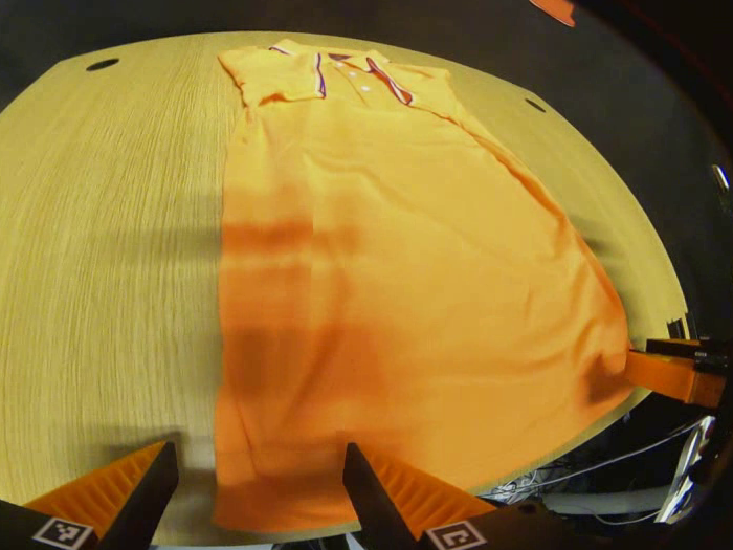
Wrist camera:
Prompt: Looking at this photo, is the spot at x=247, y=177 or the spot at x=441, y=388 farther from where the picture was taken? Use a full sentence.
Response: Looking at the spot at x=247, y=177 and the spot at x=441, y=388, the one further back is the spot at x=247, y=177.

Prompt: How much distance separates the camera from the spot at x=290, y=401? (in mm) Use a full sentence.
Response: From the viewpoint of this photo, the spot at x=290, y=401 is 148 mm away.

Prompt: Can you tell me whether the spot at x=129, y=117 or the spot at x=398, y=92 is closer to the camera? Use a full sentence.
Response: Between the spot at x=398, y=92 and the spot at x=129, y=117, the nearer to the camera turns out to be the spot at x=129, y=117.

